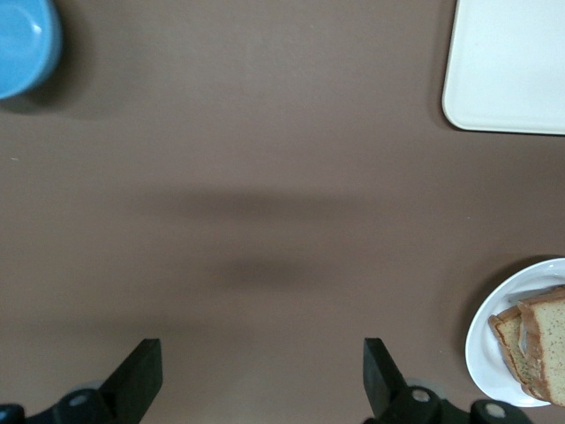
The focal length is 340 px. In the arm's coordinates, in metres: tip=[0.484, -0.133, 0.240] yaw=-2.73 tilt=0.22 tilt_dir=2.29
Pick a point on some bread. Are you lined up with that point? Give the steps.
Bread: pixel (547, 340)
Where the gripper would land: (261, 208)
Gap right in the image ≈ 0.331 m
Gap up in the image ≈ -0.157 m
Image right, in the arm's axes = (cos(yaw), sin(yaw)) = (cos(-2.73), sin(-2.73)) = (-0.916, -0.400)
Image up, in the arm's axes = (-sin(yaw), cos(yaw)) = (0.400, -0.916)
Move = gap right × image right + gap up × image up = 0.331 × (-0.916, -0.400) + (-0.157) × (0.400, -0.916) = (-0.366, 0.011) m
Target = tip + move = (0.484, -0.133) + (-0.366, 0.011) = (0.118, -0.122) m
Length of the move = √((-0.366)² + 0.011²) = 0.366 m
Lined up (within 0.02 m)? 0.366 ≥ 0.02, so no
